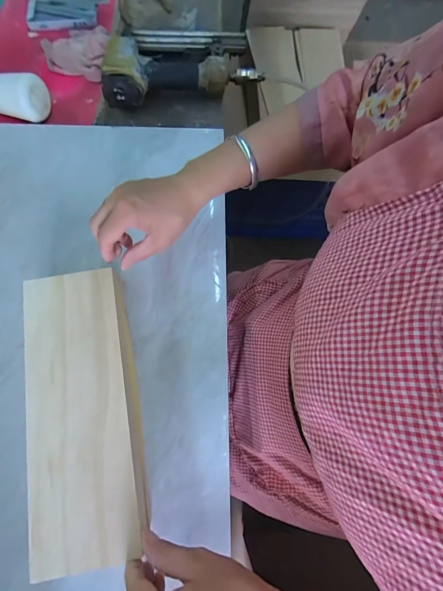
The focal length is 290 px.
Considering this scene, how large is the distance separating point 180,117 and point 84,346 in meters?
0.40

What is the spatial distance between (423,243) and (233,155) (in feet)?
0.69

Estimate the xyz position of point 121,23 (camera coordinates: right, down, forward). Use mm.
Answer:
(-191, -514, 499)

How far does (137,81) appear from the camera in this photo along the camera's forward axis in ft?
1.35

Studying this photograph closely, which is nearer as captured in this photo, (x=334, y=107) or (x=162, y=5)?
(x=334, y=107)

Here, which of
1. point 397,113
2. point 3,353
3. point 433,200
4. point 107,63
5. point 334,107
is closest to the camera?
point 433,200

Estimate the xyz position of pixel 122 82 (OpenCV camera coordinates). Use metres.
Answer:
(-0.149, -0.318, 0.400)

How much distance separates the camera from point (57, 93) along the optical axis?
456 mm

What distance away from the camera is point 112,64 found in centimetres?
39.6

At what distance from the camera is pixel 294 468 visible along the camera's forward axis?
37.0cm

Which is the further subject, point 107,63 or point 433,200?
point 107,63

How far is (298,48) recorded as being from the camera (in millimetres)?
797

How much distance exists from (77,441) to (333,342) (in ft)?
0.86

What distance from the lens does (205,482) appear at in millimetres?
358

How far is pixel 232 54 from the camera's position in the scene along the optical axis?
0.49 metres

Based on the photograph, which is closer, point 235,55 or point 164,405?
point 164,405

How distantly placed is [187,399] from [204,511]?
4.68 inches

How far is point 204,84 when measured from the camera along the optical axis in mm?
442

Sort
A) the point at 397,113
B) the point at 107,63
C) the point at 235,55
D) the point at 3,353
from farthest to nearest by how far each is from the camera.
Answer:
1. the point at 235,55
2. the point at 107,63
3. the point at 3,353
4. the point at 397,113

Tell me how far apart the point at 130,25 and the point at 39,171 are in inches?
13.78

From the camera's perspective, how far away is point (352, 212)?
0.24 metres

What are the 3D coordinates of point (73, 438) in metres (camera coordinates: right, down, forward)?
(-0.152, 0.143, 0.294)

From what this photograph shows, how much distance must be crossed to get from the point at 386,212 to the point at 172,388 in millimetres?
295
